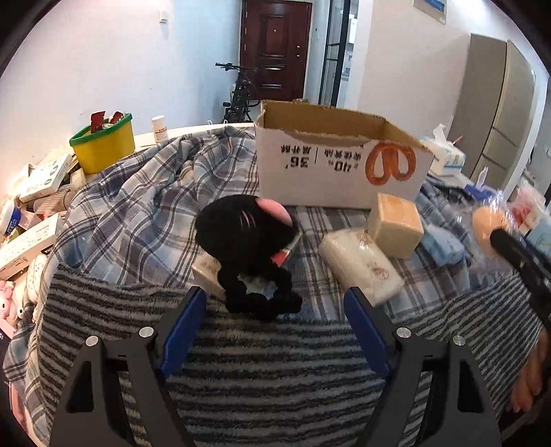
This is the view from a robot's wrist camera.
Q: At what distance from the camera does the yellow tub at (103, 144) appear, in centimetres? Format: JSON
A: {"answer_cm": 26.0}
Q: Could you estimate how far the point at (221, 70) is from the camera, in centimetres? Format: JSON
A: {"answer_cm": 199.3}
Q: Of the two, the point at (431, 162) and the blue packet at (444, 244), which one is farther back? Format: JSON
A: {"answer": "point at (431, 162)"}
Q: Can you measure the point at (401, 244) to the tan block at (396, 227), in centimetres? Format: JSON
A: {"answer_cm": 2.4}
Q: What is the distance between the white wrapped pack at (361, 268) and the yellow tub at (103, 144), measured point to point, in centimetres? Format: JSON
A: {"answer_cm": 43.2}
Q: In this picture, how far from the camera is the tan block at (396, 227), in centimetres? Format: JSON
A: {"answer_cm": 17.8}
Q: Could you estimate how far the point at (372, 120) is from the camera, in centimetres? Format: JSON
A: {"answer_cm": 28.0}
